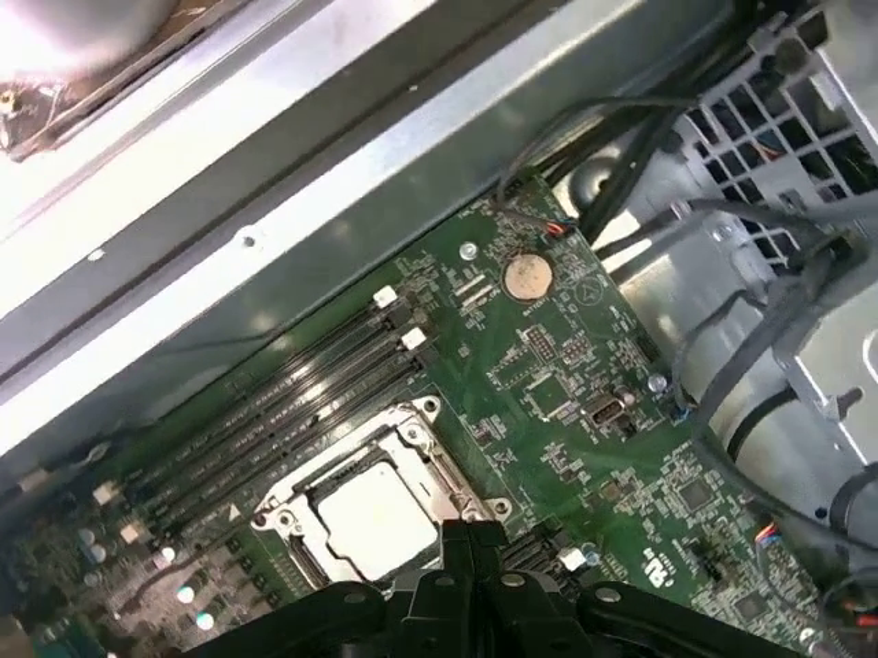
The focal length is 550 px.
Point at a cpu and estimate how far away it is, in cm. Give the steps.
Location: (371, 518)
Opposite edges: (343, 483), (402, 563)
Apparent size = sqrt((402 - 343)**2 + (563 - 483)**2) = 99 px
Physical size ~ 4.4 cm
Depth = focal length * physical size / apparent size = 550 * 4.4 / 99 = 24.4 cm
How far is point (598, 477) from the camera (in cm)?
24.3
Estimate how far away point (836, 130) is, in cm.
16.6
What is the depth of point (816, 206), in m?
0.192
